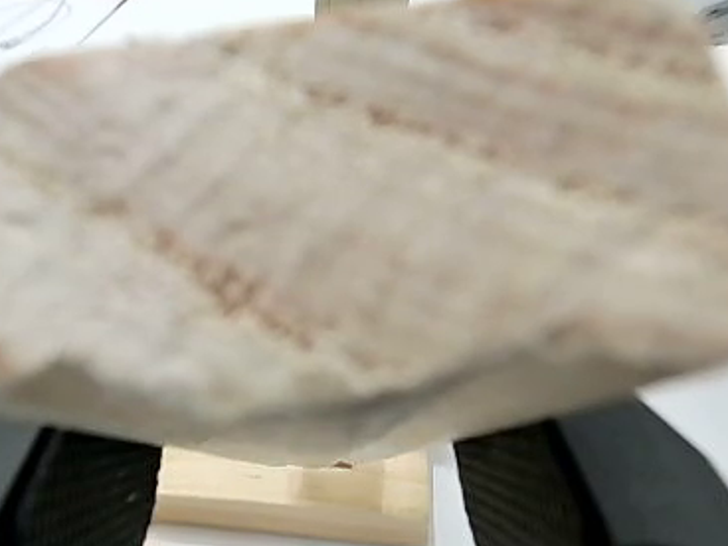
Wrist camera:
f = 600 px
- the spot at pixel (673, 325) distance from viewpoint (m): 0.047
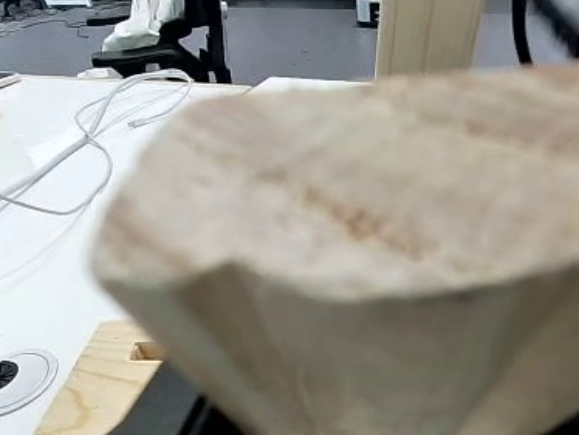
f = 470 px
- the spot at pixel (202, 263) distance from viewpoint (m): 0.042
